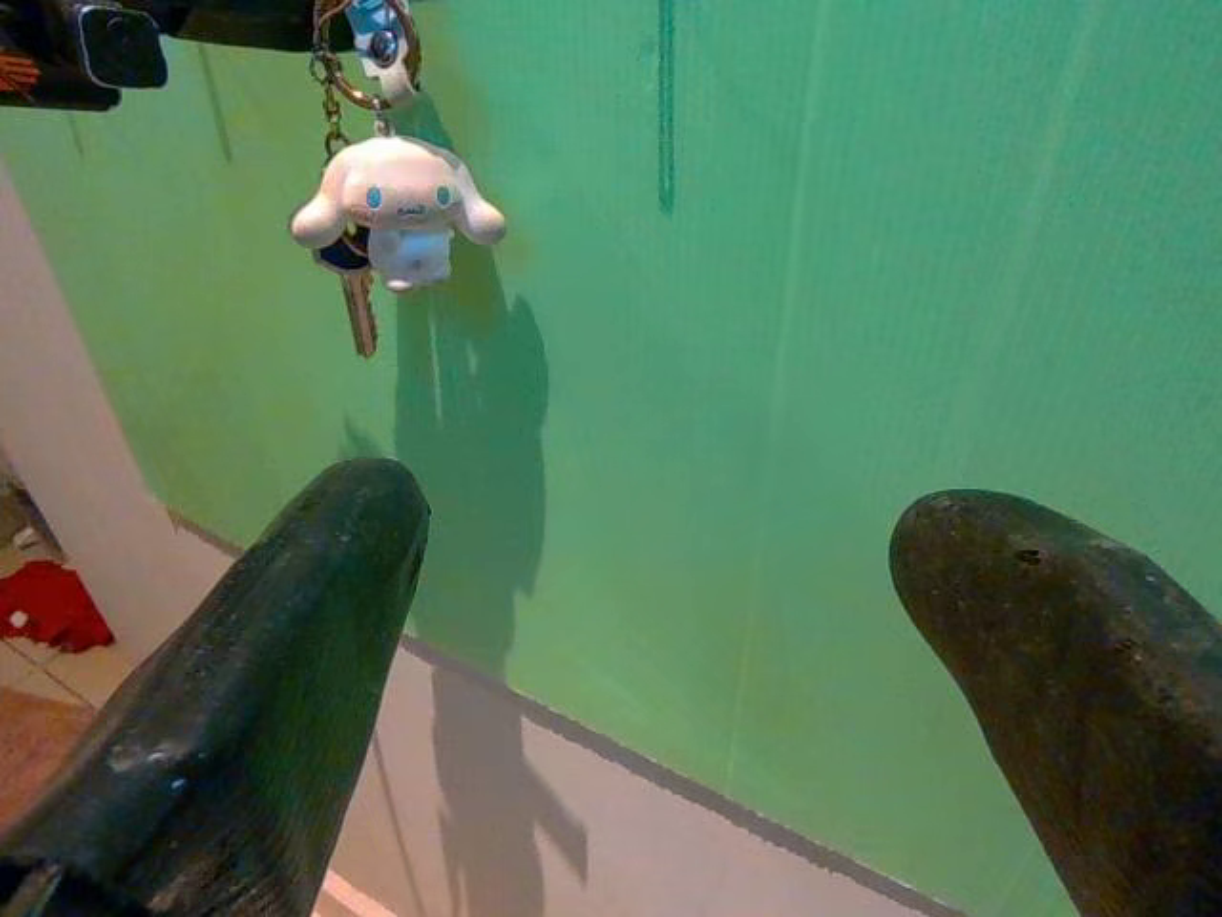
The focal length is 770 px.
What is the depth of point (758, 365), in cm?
21.9
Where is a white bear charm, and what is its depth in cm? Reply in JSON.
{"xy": [396, 186], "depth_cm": 19.0}
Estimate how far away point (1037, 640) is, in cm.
7.4
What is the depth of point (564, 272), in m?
0.242
